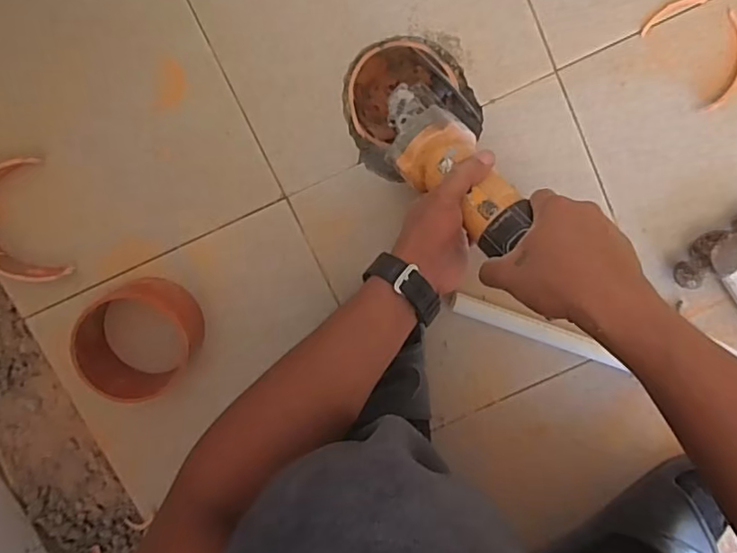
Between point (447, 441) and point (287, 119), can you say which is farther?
point (447, 441)

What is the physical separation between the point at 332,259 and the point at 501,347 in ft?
0.68

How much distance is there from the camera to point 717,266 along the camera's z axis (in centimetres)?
54.1

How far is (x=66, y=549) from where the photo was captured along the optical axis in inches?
24.44

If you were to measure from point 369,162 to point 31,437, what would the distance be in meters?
0.45

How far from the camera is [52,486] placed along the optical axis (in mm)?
611

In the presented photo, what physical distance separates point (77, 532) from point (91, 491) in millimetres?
44

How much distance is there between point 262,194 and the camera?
546 millimetres

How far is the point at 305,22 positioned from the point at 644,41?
33.5cm

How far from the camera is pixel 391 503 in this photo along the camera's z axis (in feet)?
0.67

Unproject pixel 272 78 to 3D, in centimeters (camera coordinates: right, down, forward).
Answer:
(-9.3, -19.4, 51.9)

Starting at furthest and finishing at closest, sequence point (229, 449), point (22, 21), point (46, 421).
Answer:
point (46, 421) > point (22, 21) > point (229, 449)

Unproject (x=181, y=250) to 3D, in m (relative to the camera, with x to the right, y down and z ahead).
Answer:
(-0.187, -0.028, 0.555)

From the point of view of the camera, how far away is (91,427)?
1.967 ft

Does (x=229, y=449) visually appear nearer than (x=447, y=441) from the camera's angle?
Yes

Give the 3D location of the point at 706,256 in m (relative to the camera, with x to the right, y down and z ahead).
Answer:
(0.342, -0.021, 0.541)

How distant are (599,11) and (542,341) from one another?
34.1cm

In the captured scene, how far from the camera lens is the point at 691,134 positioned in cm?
53.9

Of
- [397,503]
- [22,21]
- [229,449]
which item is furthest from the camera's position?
[22,21]

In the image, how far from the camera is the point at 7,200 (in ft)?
1.74

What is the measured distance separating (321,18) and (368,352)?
316 mm

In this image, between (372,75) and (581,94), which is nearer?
(581,94)

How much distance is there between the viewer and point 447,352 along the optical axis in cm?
59.1
